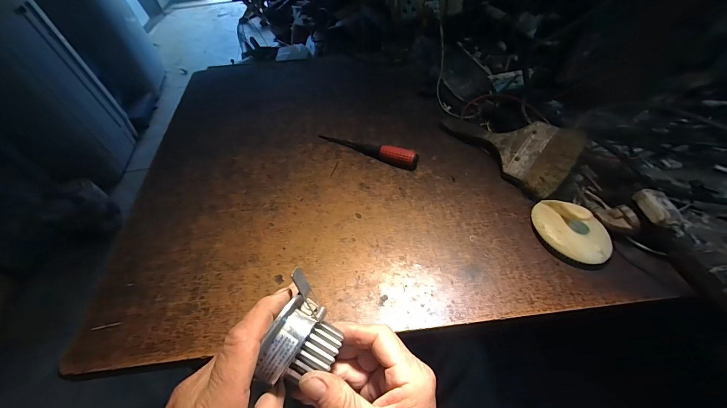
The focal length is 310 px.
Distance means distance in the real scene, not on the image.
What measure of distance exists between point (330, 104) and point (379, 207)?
26.2 centimetres

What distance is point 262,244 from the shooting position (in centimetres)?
38.1

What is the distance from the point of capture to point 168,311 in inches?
12.96

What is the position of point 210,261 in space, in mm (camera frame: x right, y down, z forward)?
(-184, 69, 367)

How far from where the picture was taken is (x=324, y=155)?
0.486 meters

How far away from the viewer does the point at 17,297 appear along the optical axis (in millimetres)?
1149

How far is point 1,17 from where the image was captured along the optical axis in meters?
1.180

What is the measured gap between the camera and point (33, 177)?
128.9cm

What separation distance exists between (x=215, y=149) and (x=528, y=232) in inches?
19.26

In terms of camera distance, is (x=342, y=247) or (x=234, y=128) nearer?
(x=342, y=247)

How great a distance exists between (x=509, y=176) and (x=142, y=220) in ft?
1.673

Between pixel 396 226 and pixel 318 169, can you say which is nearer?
pixel 396 226

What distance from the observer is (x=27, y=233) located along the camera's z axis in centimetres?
124.6

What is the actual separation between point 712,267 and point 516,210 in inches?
7.66

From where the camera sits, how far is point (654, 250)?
0.367 metres

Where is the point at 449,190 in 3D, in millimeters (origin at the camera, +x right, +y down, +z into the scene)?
(122, -19, 435)

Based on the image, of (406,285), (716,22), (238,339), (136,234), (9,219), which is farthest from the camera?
(9,219)

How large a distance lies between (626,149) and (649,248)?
152 millimetres

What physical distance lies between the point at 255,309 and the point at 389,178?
0.960 ft

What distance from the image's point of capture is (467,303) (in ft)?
1.084

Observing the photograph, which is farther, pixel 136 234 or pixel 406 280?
pixel 136 234

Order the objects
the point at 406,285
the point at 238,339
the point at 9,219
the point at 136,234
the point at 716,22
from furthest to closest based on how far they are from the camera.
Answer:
the point at 9,219 > the point at 716,22 > the point at 136,234 > the point at 406,285 > the point at 238,339

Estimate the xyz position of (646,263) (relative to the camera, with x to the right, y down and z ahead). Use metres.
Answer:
(0.333, 0.070, 0.360)
